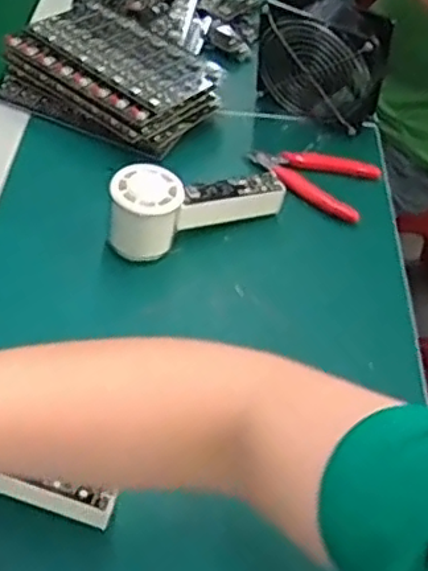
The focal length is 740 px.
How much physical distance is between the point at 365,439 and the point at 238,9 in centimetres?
66.9

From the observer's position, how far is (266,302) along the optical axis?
59.6 centimetres

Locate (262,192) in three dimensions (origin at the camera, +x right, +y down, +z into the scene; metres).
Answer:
(0.041, -0.079, 0.622)

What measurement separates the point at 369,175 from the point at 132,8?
0.352 m

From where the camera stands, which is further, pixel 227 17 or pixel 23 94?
pixel 227 17

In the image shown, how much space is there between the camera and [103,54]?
2.299 feet

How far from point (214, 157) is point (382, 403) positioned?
0.396 meters

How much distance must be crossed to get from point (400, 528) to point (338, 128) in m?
0.499

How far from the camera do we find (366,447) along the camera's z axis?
1.023 feet

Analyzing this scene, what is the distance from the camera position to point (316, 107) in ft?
2.347

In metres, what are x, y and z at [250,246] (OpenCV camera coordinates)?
(0.030, -0.033, 0.626)

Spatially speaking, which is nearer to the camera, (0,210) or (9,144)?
(0,210)

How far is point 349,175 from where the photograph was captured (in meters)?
0.673

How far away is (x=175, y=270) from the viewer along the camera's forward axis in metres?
0.600

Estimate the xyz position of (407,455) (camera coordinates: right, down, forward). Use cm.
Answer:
(7.6, 6.6, 30.4)

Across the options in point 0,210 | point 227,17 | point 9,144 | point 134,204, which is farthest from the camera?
point 227,17

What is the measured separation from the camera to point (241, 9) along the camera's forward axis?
0.859 m

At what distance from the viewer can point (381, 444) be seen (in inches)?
12.24

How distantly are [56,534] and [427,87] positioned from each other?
77.4 centimetres

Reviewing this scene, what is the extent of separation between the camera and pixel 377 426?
0.321m

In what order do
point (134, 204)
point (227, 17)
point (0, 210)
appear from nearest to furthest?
point (134, 204)
point (0, 210)
point (227, 17)

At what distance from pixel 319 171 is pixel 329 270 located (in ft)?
0.338

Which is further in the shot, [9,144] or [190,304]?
[9,144]
